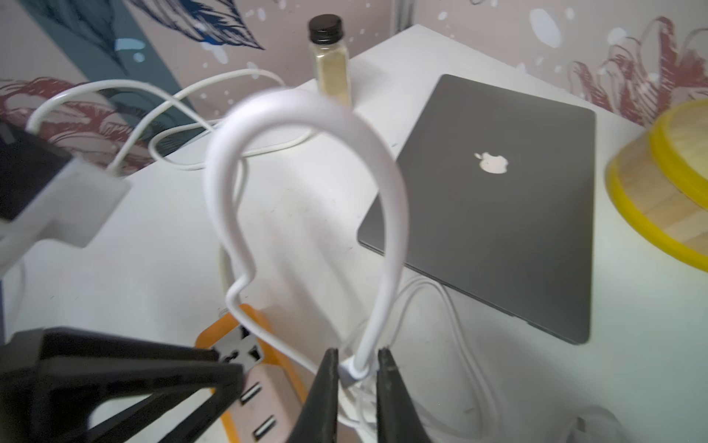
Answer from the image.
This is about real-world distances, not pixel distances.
How far would I have to move to get from point (487,171) to point (79,396) in a straight line? Tell me briefly. About 13.4 inches, straight-line.
How much distance separates the camera from point (487,171)? Answer in a sentence. That's 11.4 inches.
Which is closer to where the photo was taken from, point (206,72) or point (562,338)? Answer in a sentence. Point (562,338) is nearer.
What's nearer the camera in this picture, point (224,406) or point (79,396)? Answer in a sentence. Pretty sure it's point (79,396).
